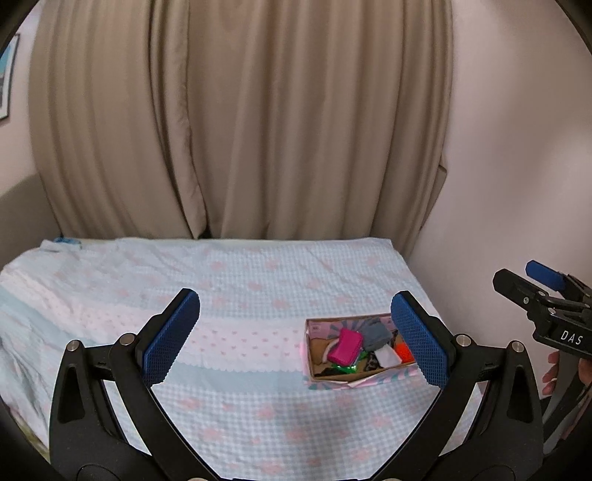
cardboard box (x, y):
(335, 377)
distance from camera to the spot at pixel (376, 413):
40 centimetres
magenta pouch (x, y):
(346, 346)
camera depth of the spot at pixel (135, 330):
53 centimetres
